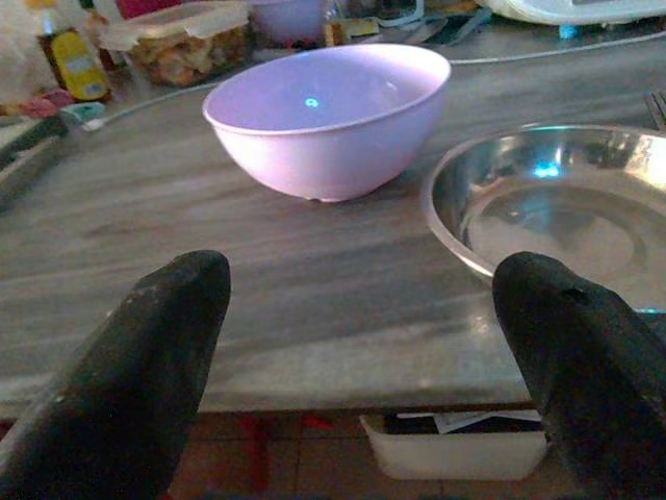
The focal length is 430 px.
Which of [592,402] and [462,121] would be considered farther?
[462,121]

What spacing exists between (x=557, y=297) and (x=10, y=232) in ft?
1.137

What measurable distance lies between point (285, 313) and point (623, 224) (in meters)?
0.169

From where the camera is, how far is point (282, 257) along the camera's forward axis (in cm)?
22.7

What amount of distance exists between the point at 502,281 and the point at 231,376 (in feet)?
0.400

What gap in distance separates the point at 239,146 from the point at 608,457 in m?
0.196

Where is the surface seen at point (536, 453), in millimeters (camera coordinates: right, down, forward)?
(330, 339, 703)

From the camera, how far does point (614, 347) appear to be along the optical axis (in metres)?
0.063

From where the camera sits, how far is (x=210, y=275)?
0.090m

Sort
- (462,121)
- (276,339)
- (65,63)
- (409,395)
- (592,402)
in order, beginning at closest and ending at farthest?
(592,402), (409,395), (276,339), (462,121), (65,63)

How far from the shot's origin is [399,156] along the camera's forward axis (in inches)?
8.63

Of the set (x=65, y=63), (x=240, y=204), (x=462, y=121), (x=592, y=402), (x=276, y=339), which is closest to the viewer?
(x=592, y=402)

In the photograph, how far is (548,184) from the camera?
9.08 inches

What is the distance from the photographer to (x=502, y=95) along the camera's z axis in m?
0.357

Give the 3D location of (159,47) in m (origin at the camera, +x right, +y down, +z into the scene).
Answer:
(-0.203, -0.231, 0.471)

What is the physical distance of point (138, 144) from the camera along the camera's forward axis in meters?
0.387

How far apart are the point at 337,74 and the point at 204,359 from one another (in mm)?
257

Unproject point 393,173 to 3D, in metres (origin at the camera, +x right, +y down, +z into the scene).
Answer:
(0.030, -0.043, 0.232)

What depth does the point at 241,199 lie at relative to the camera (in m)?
0.280

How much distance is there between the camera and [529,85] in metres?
0.365

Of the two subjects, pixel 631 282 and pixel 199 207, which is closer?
pixel 631 282

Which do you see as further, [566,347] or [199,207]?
[199,207]

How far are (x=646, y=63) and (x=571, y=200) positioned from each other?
0.838 feet
